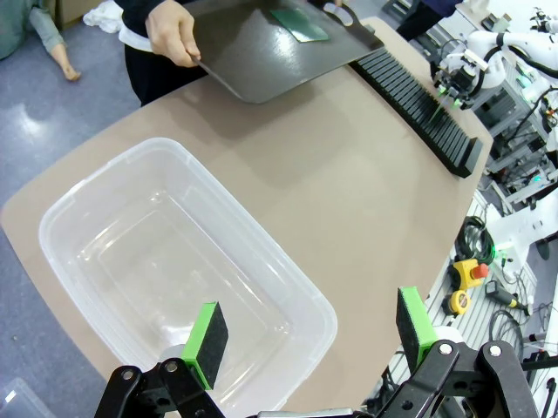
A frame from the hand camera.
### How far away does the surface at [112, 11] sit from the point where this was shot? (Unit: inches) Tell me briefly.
In camera coordinates, the surface at [112, 11] has a depth of 62.1 inches.

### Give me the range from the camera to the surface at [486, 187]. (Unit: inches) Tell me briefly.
The surface at [486, 187] is at a depth of 94.4 inches.

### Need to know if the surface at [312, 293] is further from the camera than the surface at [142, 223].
no

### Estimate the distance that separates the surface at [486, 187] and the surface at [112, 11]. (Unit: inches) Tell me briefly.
Going straight from the surface at [486, 187] to the surface at [112, 11] covers 127.9 inches.

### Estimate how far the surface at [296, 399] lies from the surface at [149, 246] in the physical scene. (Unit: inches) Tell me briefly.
A string stretched from the surface at [149, 246] to the surface at [296, 399] would measure 11.9 inches.

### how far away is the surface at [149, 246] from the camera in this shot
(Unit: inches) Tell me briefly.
The camera is separated from the surface at [149, 246] by 16.1 inches.

